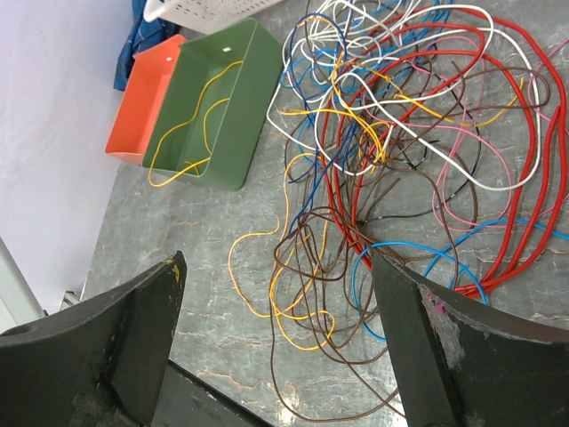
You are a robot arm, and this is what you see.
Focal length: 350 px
Q: Looking at this photo, would you say pixel (436, 165) is nearer to the camera than pixel (374, 90)? Write 1 for yes and 0 for no.
A: 1
Q: Taking depth into account, what's the distance between pixel (374, 90) and pixel (22, 331)?
A: 33 cm
Q: How far away does pixel (313, 284) sit from the point where this was shot?
A: 33 cm
Q: Report the point-to-point distance between pixel (313, 284) and pixel (461, 213).
A: 14 cm
Q: Now determine: pixel (246, 60) or pixel (472, 329), which is farther from the camera?
A: Pixel (246, 60)
Q: Is pixel (22, 331) nearer to the camera than pixel (461, 213), or the other way round?
A: Pixel (22, 331)
